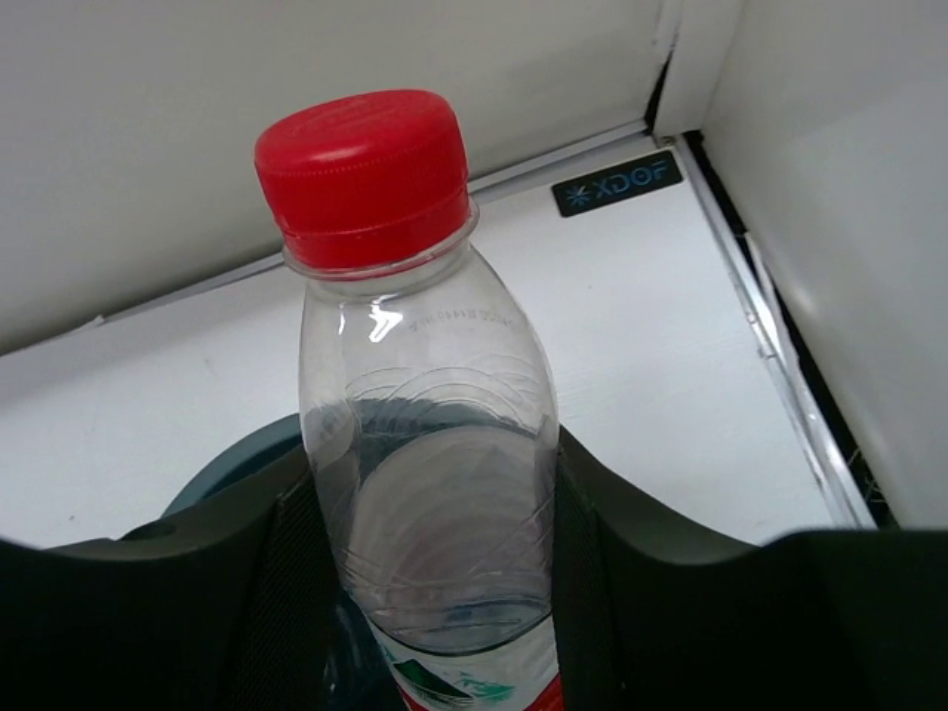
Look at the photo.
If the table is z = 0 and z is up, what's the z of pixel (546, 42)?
around 0.124 m
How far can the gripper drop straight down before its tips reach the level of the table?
around 0.318 m
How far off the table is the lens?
around 0.465 m
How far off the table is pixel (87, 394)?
around 0.000 m
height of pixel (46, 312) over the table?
around 0.018 m
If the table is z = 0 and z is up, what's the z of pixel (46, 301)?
around 0.032 m
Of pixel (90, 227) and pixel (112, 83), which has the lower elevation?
pixel (90, 227)
